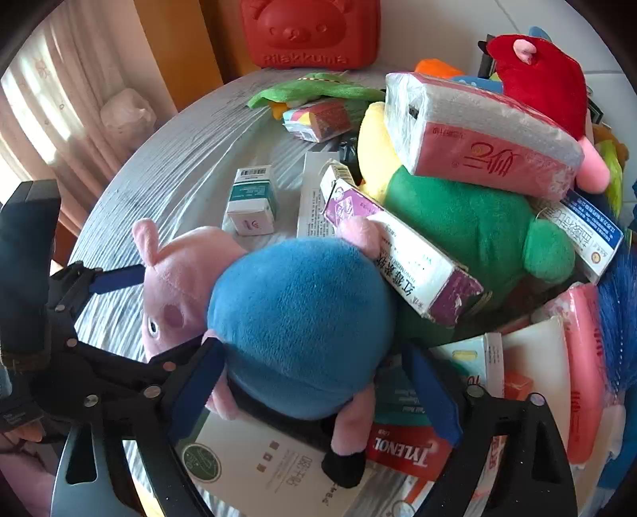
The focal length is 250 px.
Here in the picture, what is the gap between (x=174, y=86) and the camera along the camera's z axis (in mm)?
561

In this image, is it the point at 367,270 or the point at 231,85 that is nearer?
the point at 367,270

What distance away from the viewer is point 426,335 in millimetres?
112

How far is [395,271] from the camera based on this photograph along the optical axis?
10.9 centimetres

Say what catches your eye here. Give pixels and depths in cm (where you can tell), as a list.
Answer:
- tissue pack [477,135]: 8.2 cm
- red plush [541,72]
- Tylenol box [402,448]
- yellow-green plush [458,222]: 10.9 cm
- teal-white box [250,202]: 19.8 cm
- red case [311,32]

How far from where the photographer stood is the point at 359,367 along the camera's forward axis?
102 millimetres

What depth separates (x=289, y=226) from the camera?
223mm

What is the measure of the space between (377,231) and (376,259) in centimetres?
1.4

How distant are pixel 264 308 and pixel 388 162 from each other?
12.9 cm

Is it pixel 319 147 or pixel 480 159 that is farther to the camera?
pixel 319 147

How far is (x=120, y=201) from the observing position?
28.1 centimetres

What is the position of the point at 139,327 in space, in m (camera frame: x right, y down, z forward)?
(-0.172, 0.056, 0.193)

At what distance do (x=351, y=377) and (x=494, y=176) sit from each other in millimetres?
125

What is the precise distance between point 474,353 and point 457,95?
0.364 ft

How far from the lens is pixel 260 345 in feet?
0.328

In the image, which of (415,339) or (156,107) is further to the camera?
(156,107)

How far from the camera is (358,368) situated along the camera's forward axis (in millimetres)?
102

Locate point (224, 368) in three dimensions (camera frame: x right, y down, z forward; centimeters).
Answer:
(-4.5, 5.0, 11.3)
